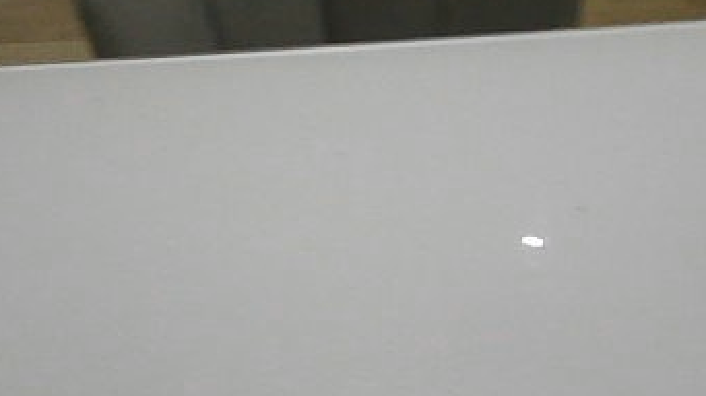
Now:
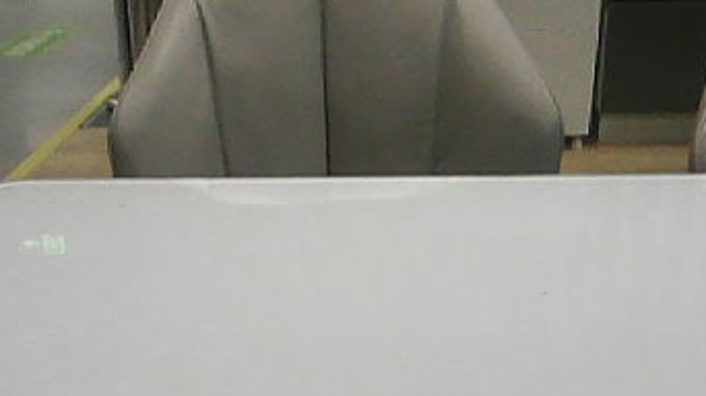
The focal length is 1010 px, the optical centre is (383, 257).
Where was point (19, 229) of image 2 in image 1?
out of view
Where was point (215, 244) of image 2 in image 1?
[203, 152]
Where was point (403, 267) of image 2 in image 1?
[416, 177]
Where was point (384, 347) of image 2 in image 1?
[401, 299]
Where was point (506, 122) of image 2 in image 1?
out of view
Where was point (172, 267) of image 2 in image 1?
[157, 189]
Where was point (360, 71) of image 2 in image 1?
out of view
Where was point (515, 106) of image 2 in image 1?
out of view
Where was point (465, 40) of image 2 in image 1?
out of view
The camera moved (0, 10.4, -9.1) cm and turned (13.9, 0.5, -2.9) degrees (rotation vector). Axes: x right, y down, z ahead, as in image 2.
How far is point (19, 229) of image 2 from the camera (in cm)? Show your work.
In image 1: out of view, so can't triangulate
Depth ≈ 84.0 cm
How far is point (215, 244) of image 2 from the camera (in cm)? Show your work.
In image 1: (203, 152)
Lens distortion: small
Corrected for the turn = (203, 152) rotated by (-13.9, -0.5, 2.9) degrees = (193, 389)
Disparity in y = 389 - 244 = 145 px
Pixels from centre = 389 - 257 = 132 px
Depth = (focal length × move down - pixels from centre × move ahead) / disparity = (1010 × 10.4 - 132 × (-9.1)) / 145 = (10504 - (-1201.2)) / 145 = 11705.2 / 145 = 80.7 cm
